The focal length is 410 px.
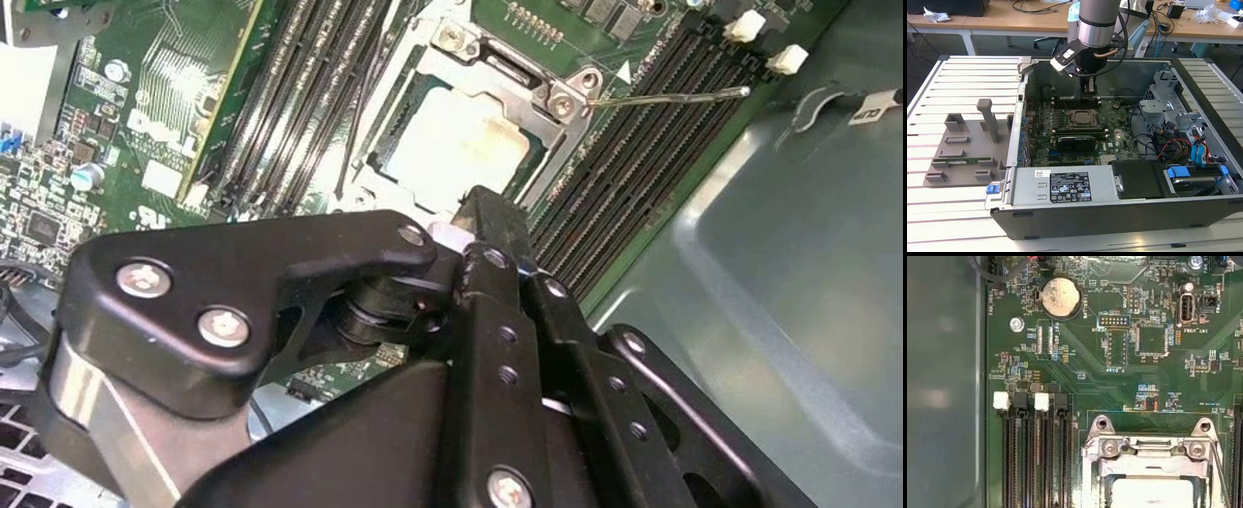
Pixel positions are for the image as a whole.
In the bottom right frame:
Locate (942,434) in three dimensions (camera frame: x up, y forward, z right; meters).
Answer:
(-0.023, 0.188, -0.058)

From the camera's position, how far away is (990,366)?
0.233m

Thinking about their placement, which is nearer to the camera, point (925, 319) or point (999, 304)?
point (925, 319)

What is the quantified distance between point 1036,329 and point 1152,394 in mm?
72

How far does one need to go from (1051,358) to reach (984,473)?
73 mm

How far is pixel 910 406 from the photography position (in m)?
0.162

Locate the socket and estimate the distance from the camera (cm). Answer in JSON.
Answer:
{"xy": [1153, 450], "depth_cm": 21.5}

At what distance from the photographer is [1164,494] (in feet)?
0.694

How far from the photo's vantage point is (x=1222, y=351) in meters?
0.216

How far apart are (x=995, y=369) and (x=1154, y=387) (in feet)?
0.287

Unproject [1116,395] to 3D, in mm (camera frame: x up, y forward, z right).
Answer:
(-8, 223, 23)

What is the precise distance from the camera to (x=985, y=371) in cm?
23.4

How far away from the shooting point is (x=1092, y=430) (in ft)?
0.734

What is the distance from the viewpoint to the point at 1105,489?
0.220 meters

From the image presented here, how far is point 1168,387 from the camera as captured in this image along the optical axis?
22.0cm

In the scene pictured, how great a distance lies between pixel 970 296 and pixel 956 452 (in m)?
0.079

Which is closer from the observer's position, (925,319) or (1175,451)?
(925,319)

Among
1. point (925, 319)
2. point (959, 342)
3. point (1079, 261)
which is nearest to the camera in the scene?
point (925, 319)
